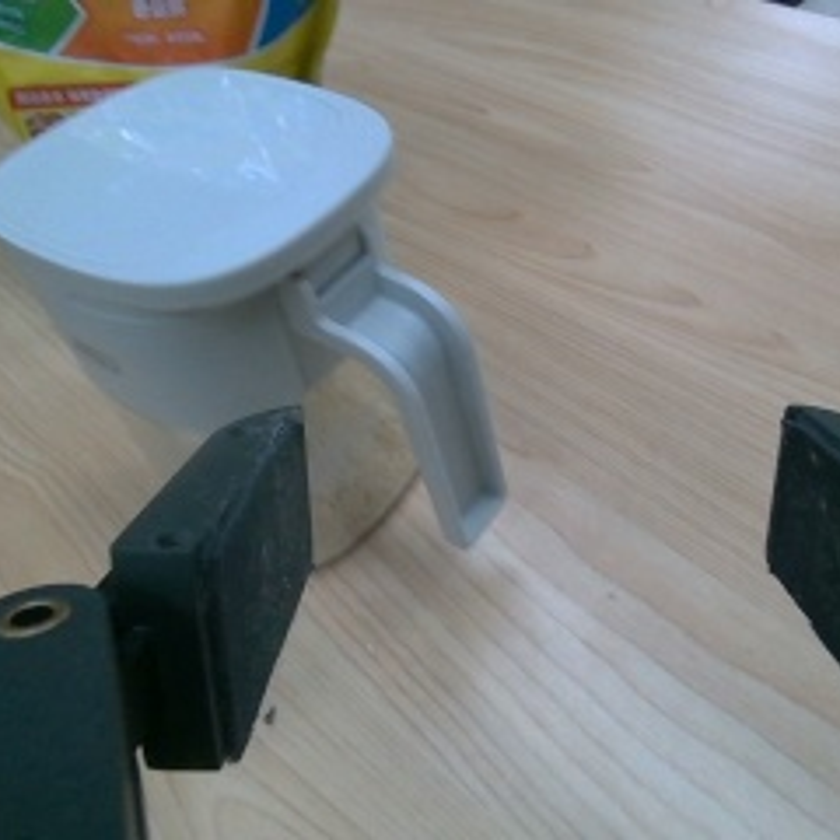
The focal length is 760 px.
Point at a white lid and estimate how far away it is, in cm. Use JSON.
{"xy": [176, 197], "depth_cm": 15.5}
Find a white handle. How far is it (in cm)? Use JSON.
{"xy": [376, 316], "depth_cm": 16.3}
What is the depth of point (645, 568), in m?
0.216
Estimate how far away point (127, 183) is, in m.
0.161
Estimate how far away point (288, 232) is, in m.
0.145
